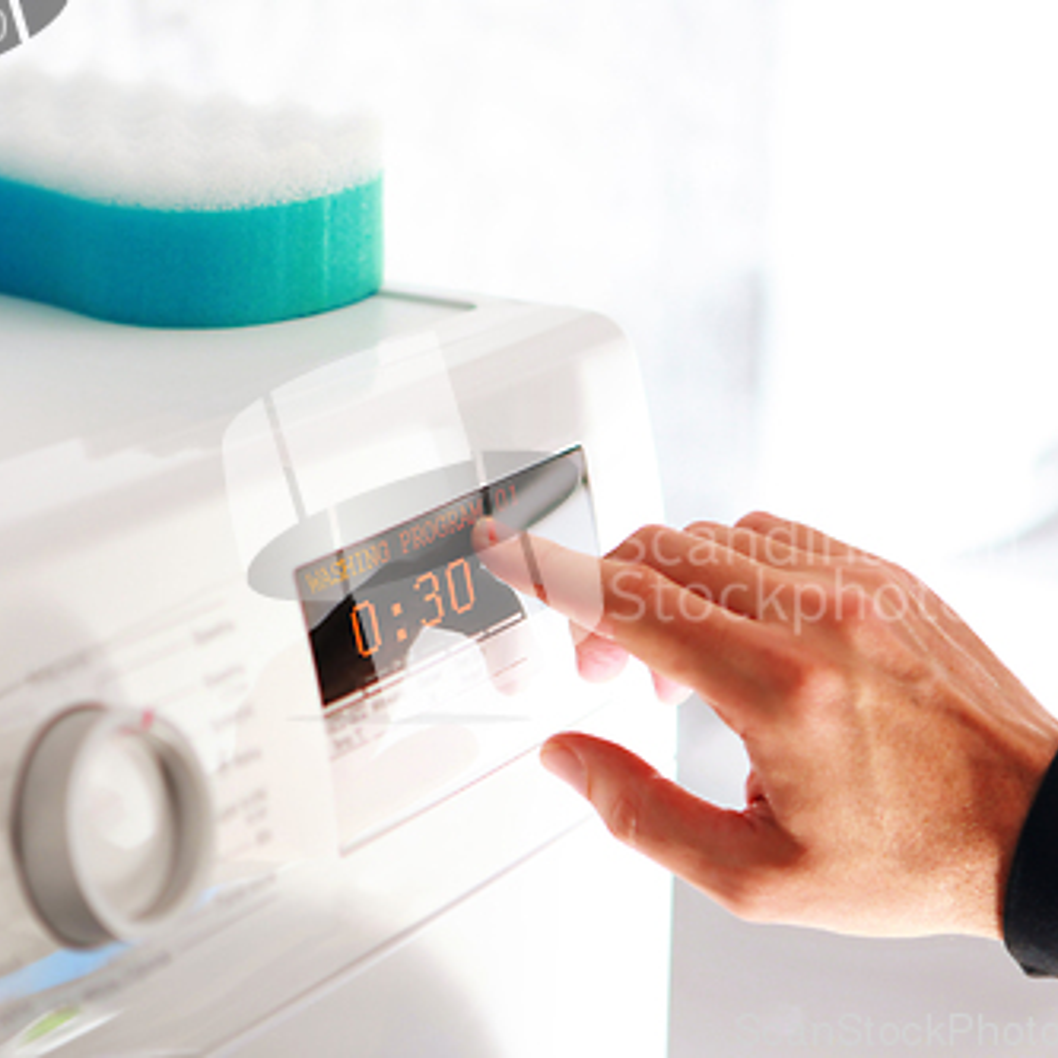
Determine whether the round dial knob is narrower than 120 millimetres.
Yes.

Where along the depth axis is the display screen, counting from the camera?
About 516 millimetres.

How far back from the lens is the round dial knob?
About 437 millimetres.

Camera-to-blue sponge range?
About 578 millimetres.

